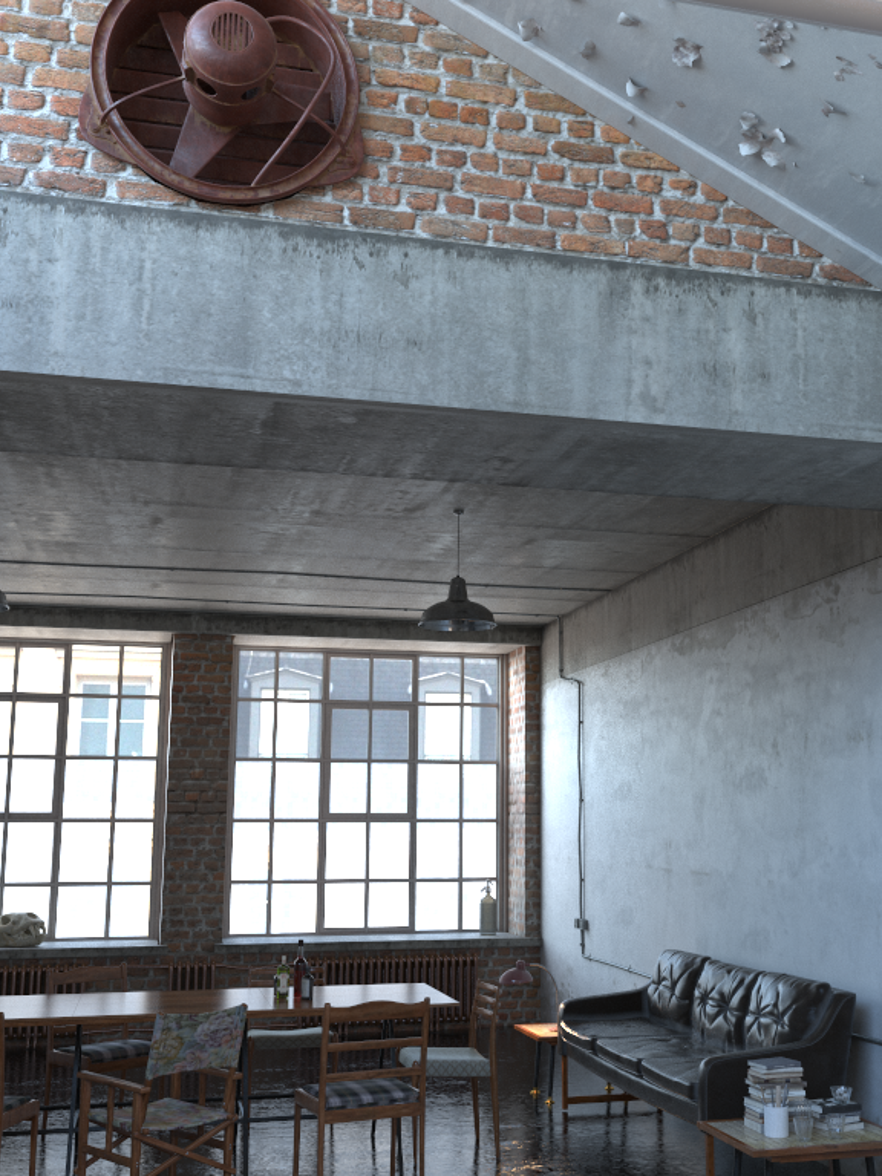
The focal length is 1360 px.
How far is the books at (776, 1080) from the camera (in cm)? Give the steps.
Endpoints: (746, 1077), (805, 1082)
Actual span ≈ 28.1 cm
Span in pixels = √((805 − 746)² + (1082 − 1077)²) = 59 px
Distance = focal length × actual span / span in pixels = 1360 × 28.1 / 59 = 647.7 cm
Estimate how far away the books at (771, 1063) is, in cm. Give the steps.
Endpoints: (748, 1066), (800, 1062)
Actual span ≈ 25.0 cm
Span in pixels = √((800 − 748)² + (1066 − 1062)²) = 52 px
Distance = focal length × actual span / span in pixels = 1360 × 25.0 / 52 = 653.8 cm
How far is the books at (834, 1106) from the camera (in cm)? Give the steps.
Endpoints: (811, 1105), (861, 1105)
Actual span ≈ 23.9 cm
Span in pixels = 861 − 811 = 50 px
Distance = focal length × actual span / span in pixels = 1360 × 23.9 / 50 = 650.1 cm
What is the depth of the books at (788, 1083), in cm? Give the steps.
Endpoints: (748, 1085), (806, 1084)
Actual span ≈ 28.1 cm
Span in pixels = √((806 − 748)² + (1085 − 1084)²) = 58 px
Distance = focal length × actual span / span in pixels = 1360 × 28.1 / 58 = 658.9 cm
